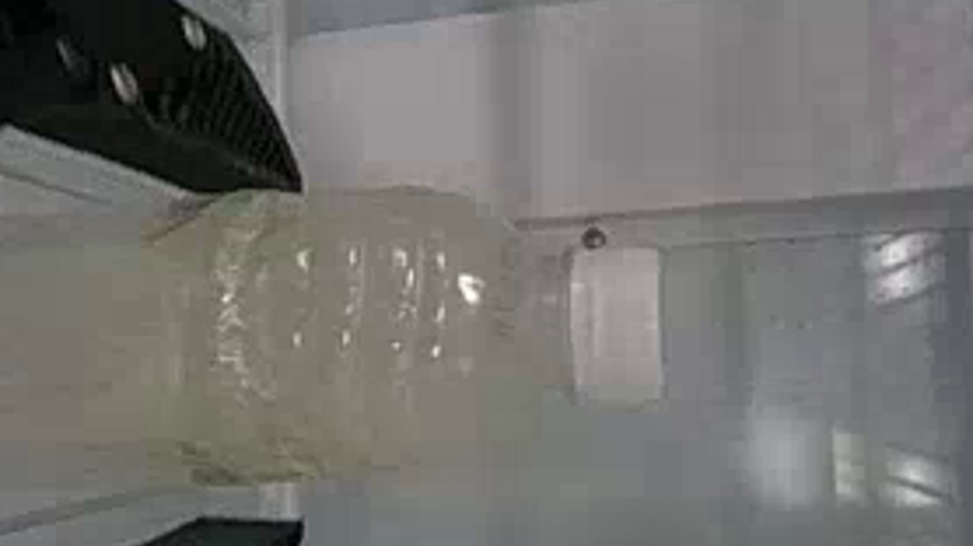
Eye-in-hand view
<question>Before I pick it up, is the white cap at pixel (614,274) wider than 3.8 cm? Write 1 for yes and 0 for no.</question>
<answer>0</answer>
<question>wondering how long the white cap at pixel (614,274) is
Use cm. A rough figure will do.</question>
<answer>3 cm</answer>
